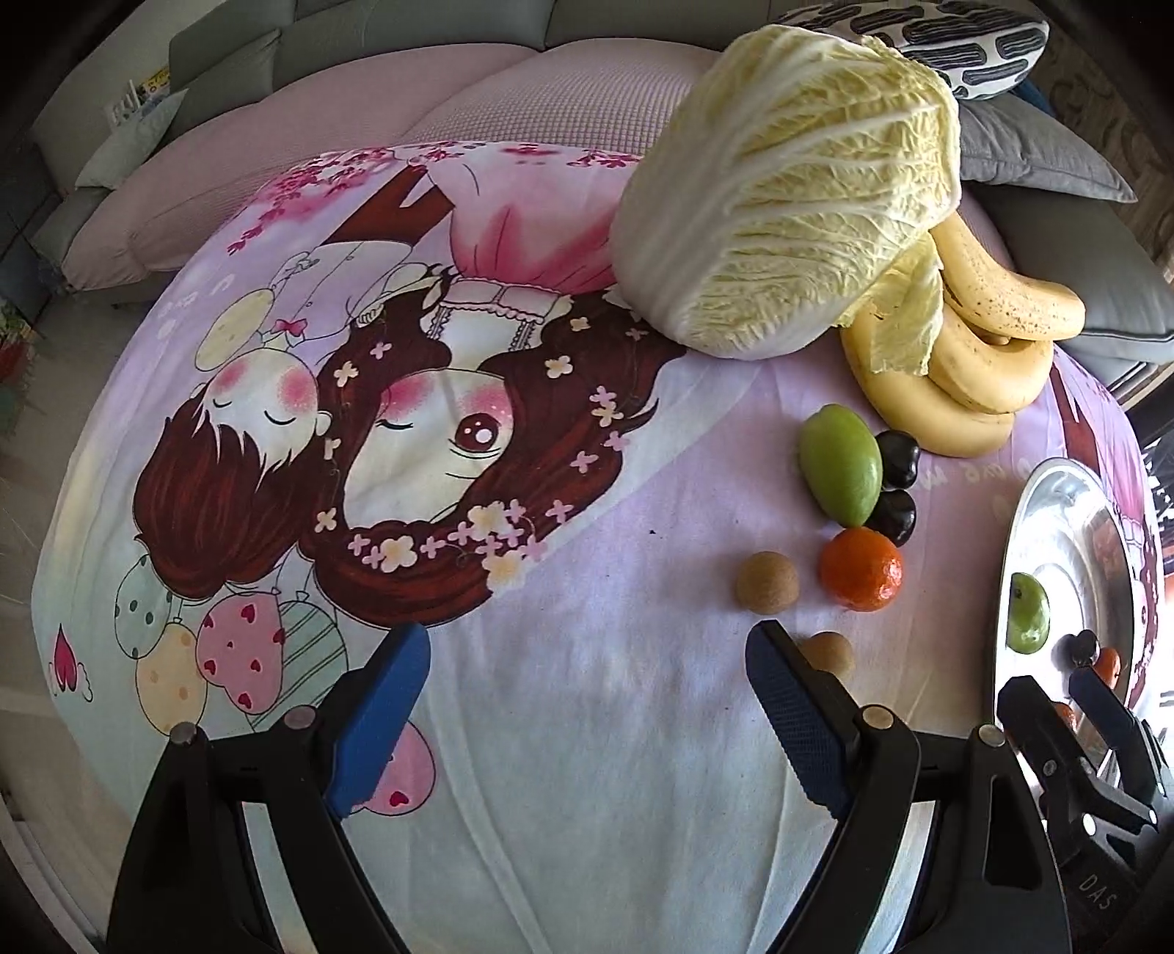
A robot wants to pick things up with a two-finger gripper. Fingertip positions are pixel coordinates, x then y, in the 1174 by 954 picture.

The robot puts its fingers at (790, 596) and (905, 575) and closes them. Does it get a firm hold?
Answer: Yes

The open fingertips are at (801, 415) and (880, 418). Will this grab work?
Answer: No

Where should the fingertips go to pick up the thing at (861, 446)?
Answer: [[773, 550], [910, 555]]

